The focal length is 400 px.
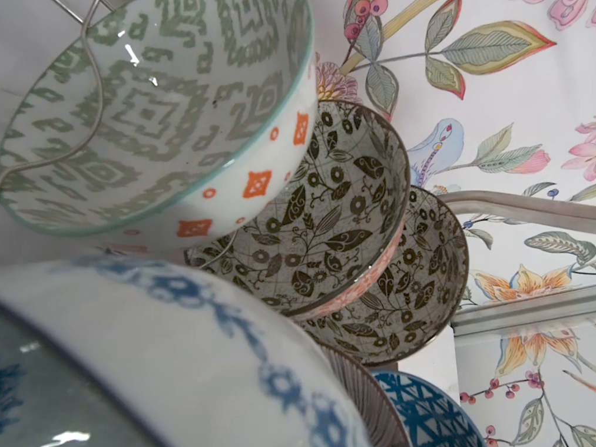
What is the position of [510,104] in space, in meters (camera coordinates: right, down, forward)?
(0.193, -0.102, 0.334)

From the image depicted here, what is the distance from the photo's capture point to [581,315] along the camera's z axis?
20.89 inches

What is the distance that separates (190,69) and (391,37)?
17.4 centimetres

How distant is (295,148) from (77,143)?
0.099 meters

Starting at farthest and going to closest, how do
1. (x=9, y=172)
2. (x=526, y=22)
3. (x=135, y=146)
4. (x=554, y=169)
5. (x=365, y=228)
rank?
(x=554, y=169), (x=526, y=22), (x=365, y=228), (x=135, y=146), (x=9, y=172)

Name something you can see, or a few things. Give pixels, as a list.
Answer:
- blue-floral bowl (182, 395)

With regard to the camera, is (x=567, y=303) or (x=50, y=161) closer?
(x=50, y=161)

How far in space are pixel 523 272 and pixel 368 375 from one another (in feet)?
1.630

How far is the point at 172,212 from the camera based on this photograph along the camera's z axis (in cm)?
11.6

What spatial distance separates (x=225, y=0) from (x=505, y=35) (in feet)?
0.735

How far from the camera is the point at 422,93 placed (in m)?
0.340

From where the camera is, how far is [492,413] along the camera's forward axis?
0.564 meters

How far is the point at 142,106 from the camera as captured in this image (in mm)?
197

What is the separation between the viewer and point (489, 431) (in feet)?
1.823

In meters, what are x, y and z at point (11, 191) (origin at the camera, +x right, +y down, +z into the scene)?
(-0.090, -0.009, 0.146)

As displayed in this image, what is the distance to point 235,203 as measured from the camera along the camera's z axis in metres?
0.126

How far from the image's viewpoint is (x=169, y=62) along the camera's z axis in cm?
19.7

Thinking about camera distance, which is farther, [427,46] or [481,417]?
[481,417]
